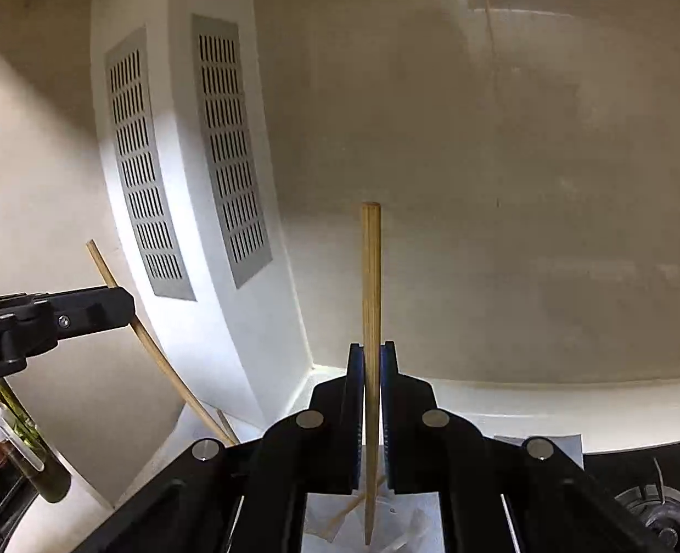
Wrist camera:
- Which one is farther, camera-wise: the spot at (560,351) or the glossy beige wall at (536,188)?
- My answer is the spot at (560,351).
